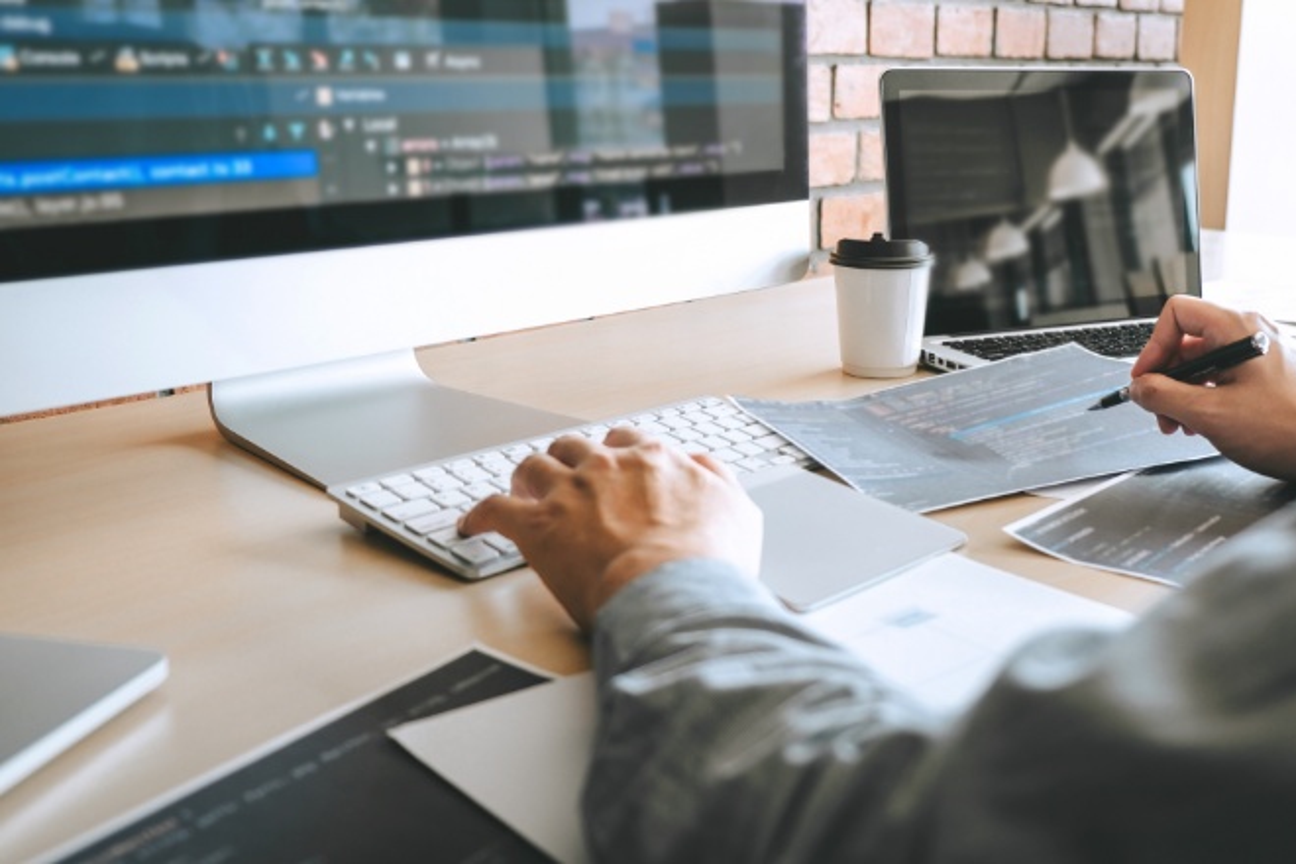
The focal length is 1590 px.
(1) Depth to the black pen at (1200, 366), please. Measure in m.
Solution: 0.930 meters
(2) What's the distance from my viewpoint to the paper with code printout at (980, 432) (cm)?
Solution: 95.5 centimeters
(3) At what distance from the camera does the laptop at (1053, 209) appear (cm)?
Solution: 125.4 centimeters
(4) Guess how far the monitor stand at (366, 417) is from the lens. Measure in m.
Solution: 0.958 meters
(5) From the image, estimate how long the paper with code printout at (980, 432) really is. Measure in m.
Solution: 0.274 meters
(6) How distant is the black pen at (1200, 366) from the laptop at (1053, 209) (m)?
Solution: 0.354 meters
